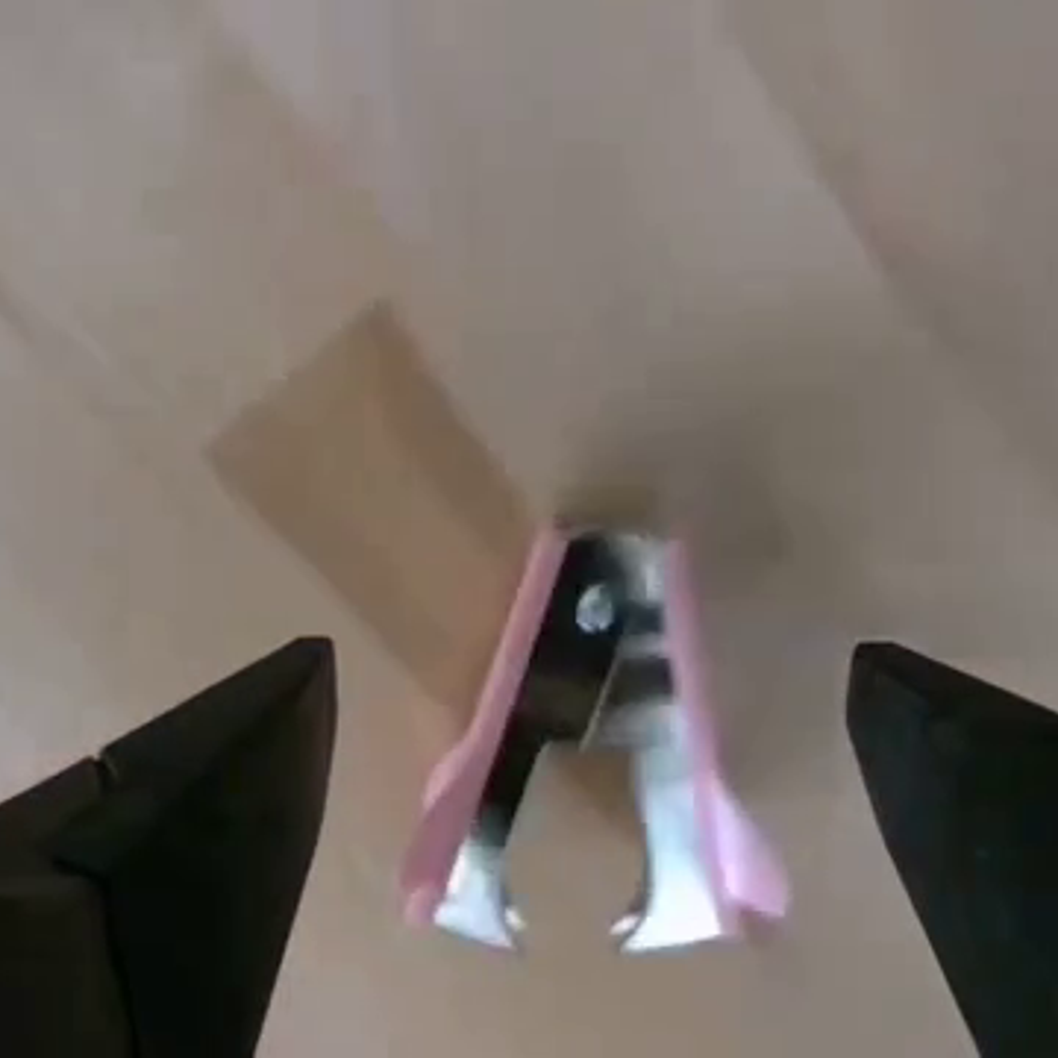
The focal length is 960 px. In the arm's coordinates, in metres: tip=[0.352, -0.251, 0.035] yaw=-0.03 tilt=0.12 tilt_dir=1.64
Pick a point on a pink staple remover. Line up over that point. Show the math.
Pink staple remover: pixel (601, 677)
Spot straight below the gripper: (594, 671)
Error right in the picture ≈ 0.001 m
Error up in the picture ≈ -0.001 m
Picture right, in the arm's axes = (cos(yaw), sin(yaw)) = (cos(-0.03), sin(-0.03)) = (1.000, -0.030)
Picture up, in the arm's axes = (-sin(yaw), cos(yaw)) = (0.030, 1.000)
Move = error right × picture right + error up × picture up = 0.001 × (1.000, -0.030) + (-0.001) × (0.030, 1.000) = (0.001, -0.001) m
Goal = tip + move = (0.352, -0.251) + (0.001, -0.001) = (0.353, -0.252) m
Distance to move = √(0.001² + (-0.001)²) = 0.001 m
Lined up already (within 0.02 m)? 0.001 < 0.02, so yes
